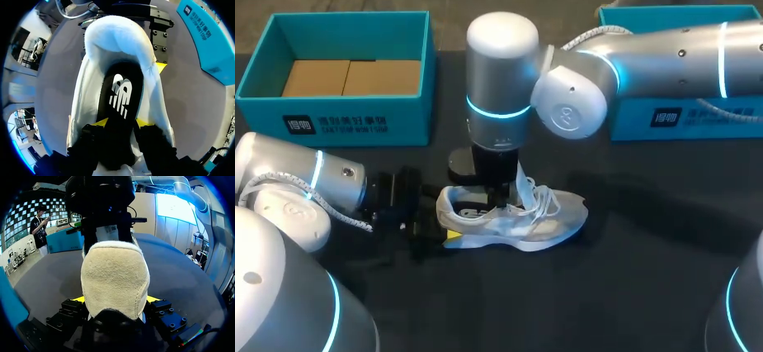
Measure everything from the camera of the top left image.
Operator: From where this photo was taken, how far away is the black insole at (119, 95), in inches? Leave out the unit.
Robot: 4.2
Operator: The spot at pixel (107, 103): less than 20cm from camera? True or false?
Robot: True
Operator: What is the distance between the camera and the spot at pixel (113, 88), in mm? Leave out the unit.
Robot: 108
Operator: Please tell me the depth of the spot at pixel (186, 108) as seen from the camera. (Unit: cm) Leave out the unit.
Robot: 13.0
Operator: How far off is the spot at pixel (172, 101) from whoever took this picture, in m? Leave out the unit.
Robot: 0.136
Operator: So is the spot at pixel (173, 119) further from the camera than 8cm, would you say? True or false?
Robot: True
